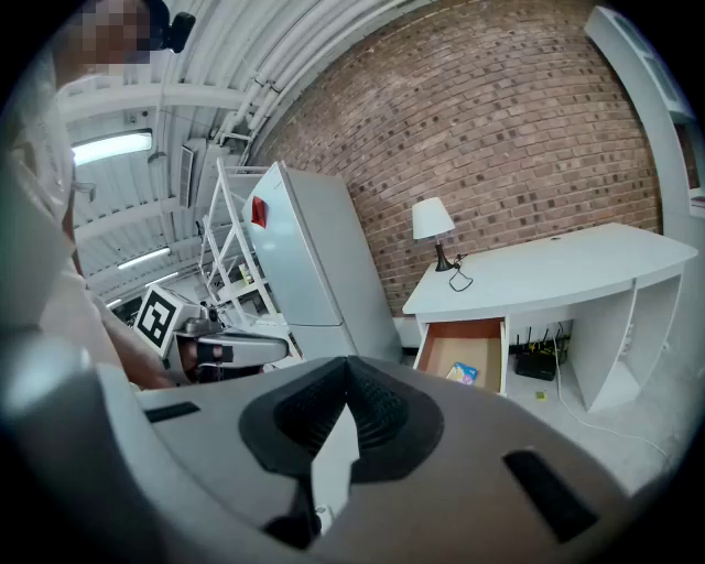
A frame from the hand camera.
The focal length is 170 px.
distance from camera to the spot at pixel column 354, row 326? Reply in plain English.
About 90.4 centimeters.
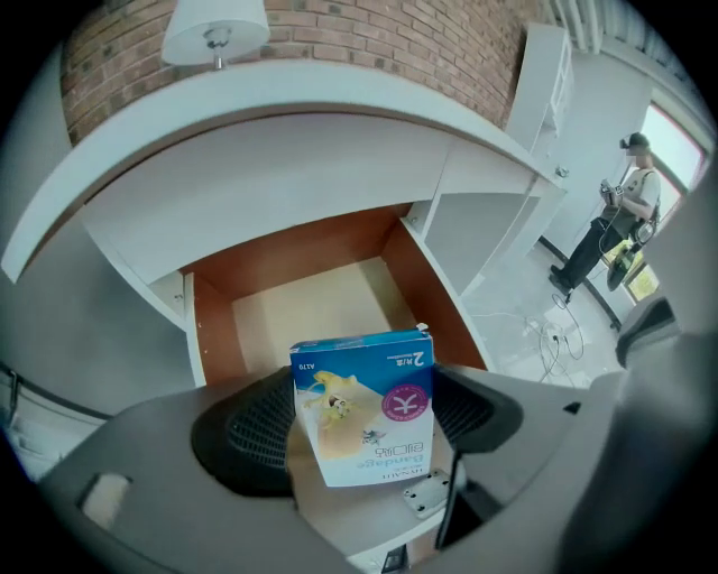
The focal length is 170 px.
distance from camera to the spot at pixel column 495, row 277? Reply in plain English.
About 103.8 centimeters.
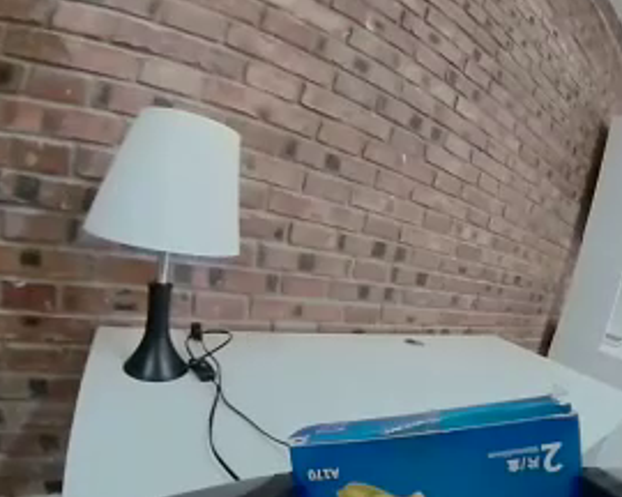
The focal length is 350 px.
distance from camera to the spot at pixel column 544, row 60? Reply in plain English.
About 105.9 centimeters.
